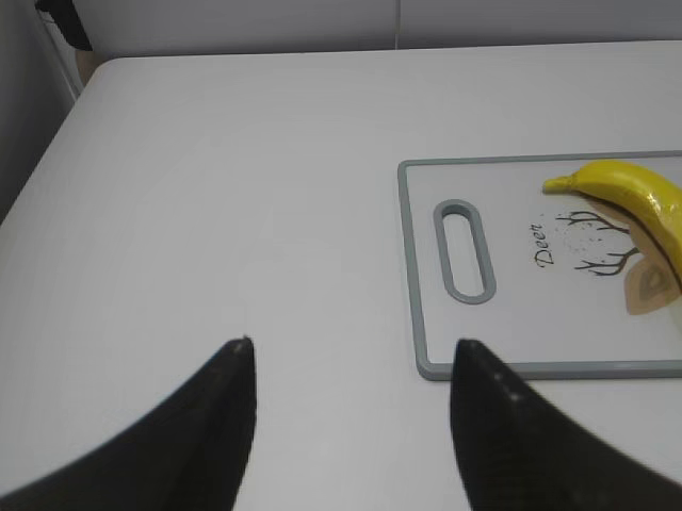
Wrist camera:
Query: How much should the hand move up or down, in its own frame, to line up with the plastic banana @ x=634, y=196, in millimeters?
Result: down by 47 mm
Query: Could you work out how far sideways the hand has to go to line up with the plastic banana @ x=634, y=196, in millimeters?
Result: right by 237 mm
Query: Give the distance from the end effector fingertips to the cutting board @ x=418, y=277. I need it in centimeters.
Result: approx. 31.6 cm
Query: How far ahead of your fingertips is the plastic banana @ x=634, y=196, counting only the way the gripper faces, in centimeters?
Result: approx. 32.3 cm
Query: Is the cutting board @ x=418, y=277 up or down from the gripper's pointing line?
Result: down
